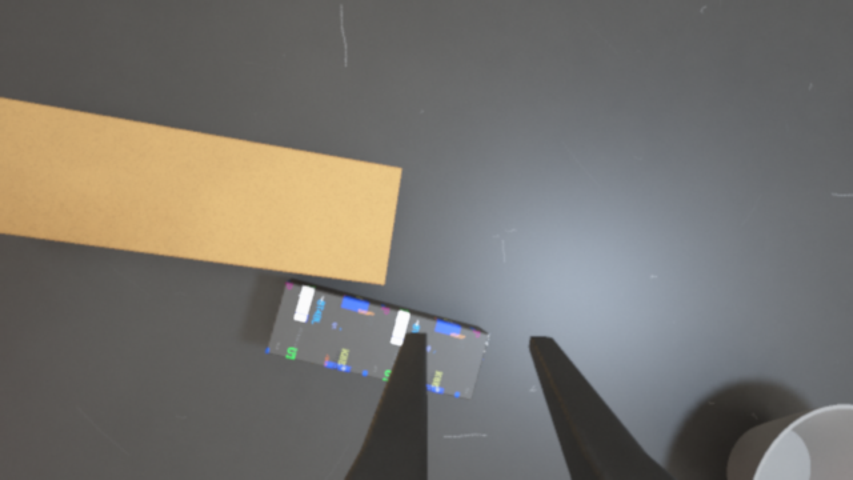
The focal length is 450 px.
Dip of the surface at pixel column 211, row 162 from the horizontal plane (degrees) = 0°
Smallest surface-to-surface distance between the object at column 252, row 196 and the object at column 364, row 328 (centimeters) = 0.6 centimeters
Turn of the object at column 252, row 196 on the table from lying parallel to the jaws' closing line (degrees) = 7°
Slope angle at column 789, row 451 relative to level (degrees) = 0°
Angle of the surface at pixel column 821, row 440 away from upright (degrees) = 35°
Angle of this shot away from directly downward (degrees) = 9°
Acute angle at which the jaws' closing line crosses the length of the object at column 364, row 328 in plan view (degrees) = 14°
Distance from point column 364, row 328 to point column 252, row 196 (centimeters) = 9.1 centimeters
